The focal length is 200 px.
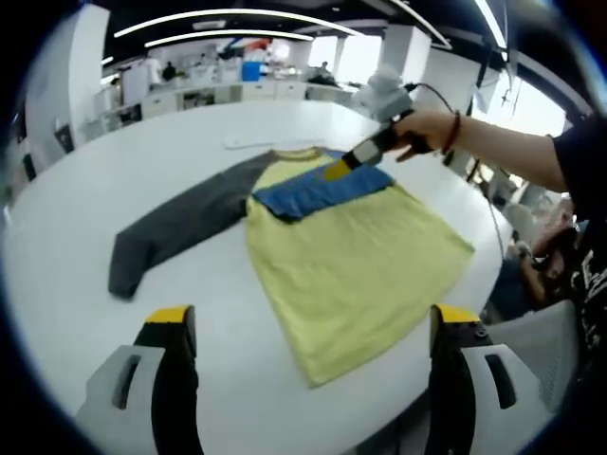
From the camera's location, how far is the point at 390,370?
0.154 meters

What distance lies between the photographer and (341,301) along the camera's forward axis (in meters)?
0.209

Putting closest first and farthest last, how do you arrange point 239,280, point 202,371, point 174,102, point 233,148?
point 202,371 < point 239,280 < point 233,148 < point 174,102

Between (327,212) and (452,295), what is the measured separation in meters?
0.236

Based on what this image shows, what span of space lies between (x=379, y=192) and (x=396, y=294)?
223 millimetres

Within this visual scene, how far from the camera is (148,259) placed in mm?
195

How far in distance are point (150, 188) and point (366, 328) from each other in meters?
0.426

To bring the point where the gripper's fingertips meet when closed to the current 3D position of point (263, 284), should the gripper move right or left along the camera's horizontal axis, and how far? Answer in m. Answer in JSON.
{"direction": "left", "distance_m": 0.050}

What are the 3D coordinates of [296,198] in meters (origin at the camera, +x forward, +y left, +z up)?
(0.317, 0.023, 0.039)

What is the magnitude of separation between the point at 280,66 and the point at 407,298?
6029 millimetres

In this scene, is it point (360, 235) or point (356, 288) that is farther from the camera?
point (360, 235)

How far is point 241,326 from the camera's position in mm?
171

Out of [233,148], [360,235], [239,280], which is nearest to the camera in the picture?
[239,280]

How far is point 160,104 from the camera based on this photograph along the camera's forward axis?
1.354 m

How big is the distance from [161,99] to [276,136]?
193.1cm

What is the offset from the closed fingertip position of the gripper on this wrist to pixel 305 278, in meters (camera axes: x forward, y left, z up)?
(0.101, 0.004, -0.012)

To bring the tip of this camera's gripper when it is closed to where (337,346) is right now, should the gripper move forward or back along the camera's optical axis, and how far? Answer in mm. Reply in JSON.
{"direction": "forward", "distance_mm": 47}

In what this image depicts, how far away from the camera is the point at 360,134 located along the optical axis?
674 millimetres

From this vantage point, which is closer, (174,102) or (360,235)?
(360,235)

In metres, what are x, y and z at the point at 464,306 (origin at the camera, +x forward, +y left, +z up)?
(0.215, -0.227, -0.124)

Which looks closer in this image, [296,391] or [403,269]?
[296,391]

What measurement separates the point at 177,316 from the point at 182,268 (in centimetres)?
14.8

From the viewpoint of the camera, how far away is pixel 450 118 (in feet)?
0.614

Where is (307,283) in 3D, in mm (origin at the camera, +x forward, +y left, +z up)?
(220, 4, -68)

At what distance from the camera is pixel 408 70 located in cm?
283.1

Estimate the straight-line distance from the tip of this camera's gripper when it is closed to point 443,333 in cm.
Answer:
8.5

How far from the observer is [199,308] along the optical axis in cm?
17.4
